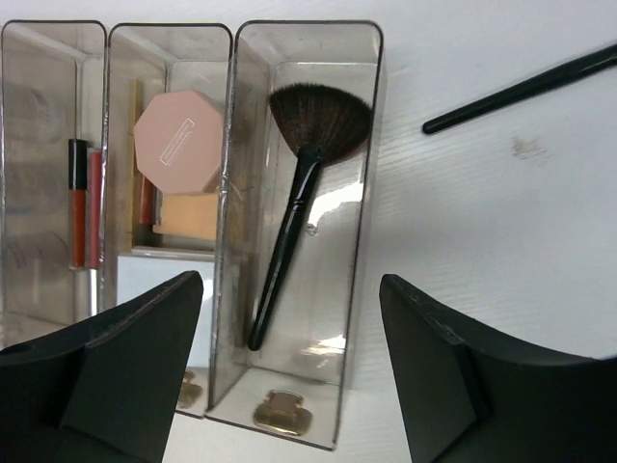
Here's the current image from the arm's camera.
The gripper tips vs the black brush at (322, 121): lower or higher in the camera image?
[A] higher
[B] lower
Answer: [B] lower
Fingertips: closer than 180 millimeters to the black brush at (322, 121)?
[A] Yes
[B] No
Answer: [A] Yes
